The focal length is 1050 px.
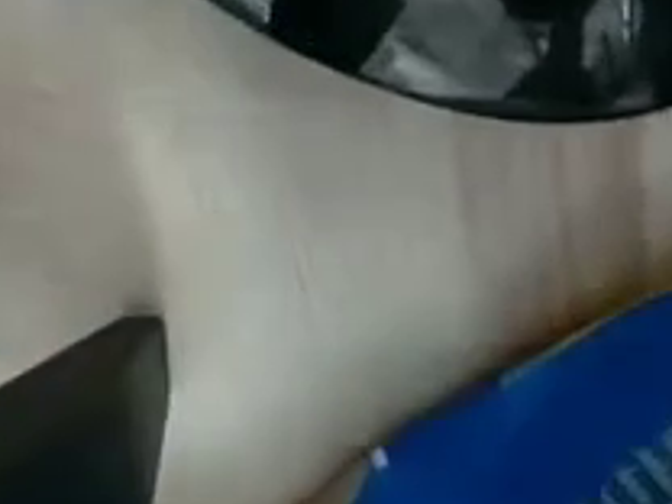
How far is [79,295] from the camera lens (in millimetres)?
105

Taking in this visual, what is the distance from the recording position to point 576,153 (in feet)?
0.333

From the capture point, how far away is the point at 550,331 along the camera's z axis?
0.112m

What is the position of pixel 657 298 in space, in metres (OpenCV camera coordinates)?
(0.032, 0.005, 0.105)

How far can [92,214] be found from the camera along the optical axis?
10.0 cm

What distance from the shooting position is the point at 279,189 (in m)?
0.101

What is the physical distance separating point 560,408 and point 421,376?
0.66 inches

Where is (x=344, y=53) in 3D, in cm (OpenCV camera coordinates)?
(0.1, -1.6, 8.2)

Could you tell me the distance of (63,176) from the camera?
0.322 feet

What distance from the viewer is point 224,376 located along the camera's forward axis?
0.366 feet

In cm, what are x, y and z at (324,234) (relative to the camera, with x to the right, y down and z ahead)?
(-0.1, -0.2, 10.4)

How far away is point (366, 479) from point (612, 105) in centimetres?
5.2

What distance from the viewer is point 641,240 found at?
0.107m

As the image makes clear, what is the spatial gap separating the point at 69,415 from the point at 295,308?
0.099 feet

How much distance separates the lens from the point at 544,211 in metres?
0.105
